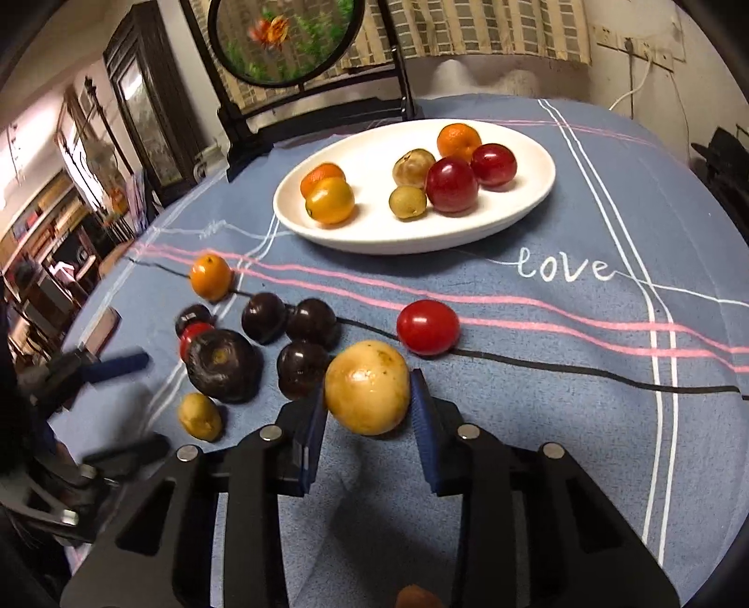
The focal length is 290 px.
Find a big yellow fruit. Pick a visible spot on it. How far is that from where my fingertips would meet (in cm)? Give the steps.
Where the fingertips would meet: at (373, 385), depth ~ 12.9 cm
Big yellow fruit: at (366, 387), depth ~ 10.6 cm
Forward = object depth - fingertip depth = 10.6 - 12.9 = -2.3 cm
Right of the fingertips ~ -0.3 cm
Down from the fingertips ~ -0.6 cm
Straight-line distance = sqrt(forward**2 + right**2 + down**2) = sqrt((-2.3)**2 + (-0.3)**2 + (-0.6)**2) = 2.4 cm
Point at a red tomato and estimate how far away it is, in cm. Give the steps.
Pixel: (427, 327)
Edge pixels: (396, 328), (460, 328)
Span in the image = 460 - 396 = 64 px
Actual span ~ 3.1 cm
Depth = focal length * actual span / span in the image = 290 * 3.1 / 64 = 14.0 cm
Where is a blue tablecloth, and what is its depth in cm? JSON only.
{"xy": [538, 421], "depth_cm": 10.3}
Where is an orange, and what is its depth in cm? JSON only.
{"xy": [210, 276], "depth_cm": 20.6}
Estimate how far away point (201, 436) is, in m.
0.131
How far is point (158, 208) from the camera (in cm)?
153.6
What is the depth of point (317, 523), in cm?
9.9
